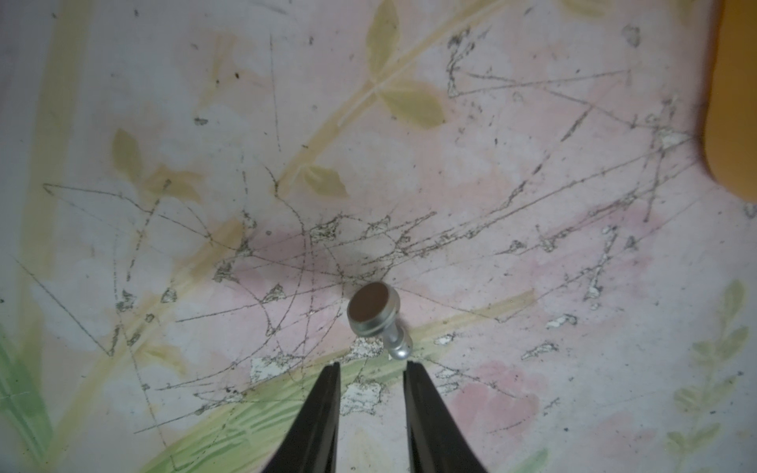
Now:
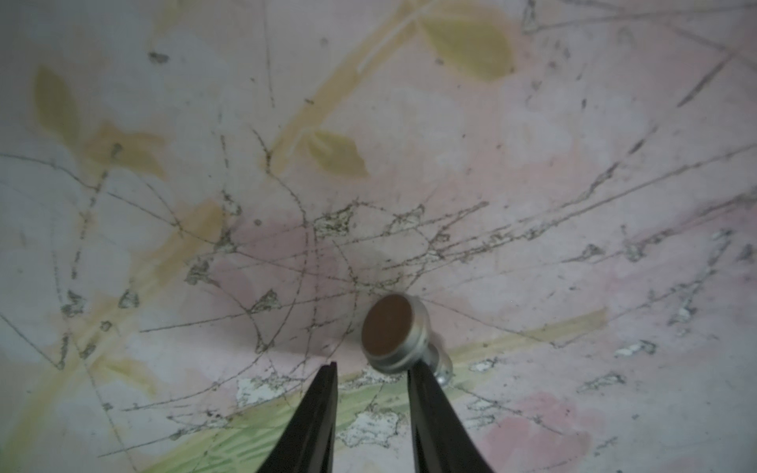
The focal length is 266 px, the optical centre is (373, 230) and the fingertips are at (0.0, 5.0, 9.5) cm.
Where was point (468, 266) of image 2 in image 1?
[426, 260]
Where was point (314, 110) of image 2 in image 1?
[308, 152]
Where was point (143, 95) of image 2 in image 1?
[189, 146]
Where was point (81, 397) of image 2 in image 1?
[125, 379]
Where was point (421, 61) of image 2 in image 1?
[381, 117]
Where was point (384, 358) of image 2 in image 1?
[361, 325]
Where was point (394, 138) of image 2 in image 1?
[366, 169]
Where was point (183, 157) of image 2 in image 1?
[215, 187]
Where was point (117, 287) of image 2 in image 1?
[161, 286]
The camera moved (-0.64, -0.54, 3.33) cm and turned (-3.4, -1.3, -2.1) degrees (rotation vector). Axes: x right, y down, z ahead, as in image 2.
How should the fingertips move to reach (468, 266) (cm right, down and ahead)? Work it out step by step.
In image 1: (426, 260)
Lens distortion: small
Corrected for the turn = (426, 260) rotated by (3.4, 1.3, 2.1) degrees = (431, 246)
Shift in x = 431 - 468 = -37 px
Pixels from centre = 431 - 373 = 58 px
Depth = (focal length * move right - pixels from centre * move ahead) / shift = (266 * (-0.64) - 58 * 3.33) / (-37) = (-170.24 - 193.14) / (-37) = -363.38 / (-37) = 9.8 cm
Right of the camera = (x - centre x) * depth / focal length = (468 - 373) * 9.8 / 266 = 3.5 cm
Down from the camera = (y - centre y) * depth / focal length = (266 - 230) * 9.8 / 266 = 1.3 cm
Offset = (right, down, depth) - fingertips = (3.5, 1.3, 9.8) - (0.0, 5.0, 9.5) = (3.5, -3.7, 0.3) cm
Would the fingertips close on that exact spot? no
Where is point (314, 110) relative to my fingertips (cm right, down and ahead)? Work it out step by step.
In image 1: (308, 152)
Lens distortion: small
Corrected for the turn = (308, 152) rotated by (3.4, 1.3, 2.1) degrees = (316, 133)
Shift in y = 133 - 110 = 23 px
Pixels from centre = 133 - 230 = -97 px
Depth = (focal length * move down - pixels from centre * move ahead) / shift = (266 * (-0.54) - (-97) * 3.33) / 23 = (-143.64 - (-323.01)) / 23 = 179.37 / 23 = 7.8 cm
Right of the camera: about -1.7 cm
Down from the camera: about -3.3 cm
Offset = (right, down, depth) - fingertips = (-1.7, -3.3, 7.8) - (0.0, 5.0, 9.5) = (-1.7, -8.3, -1.7) cm
Would the fingertips close on that exact spot? no
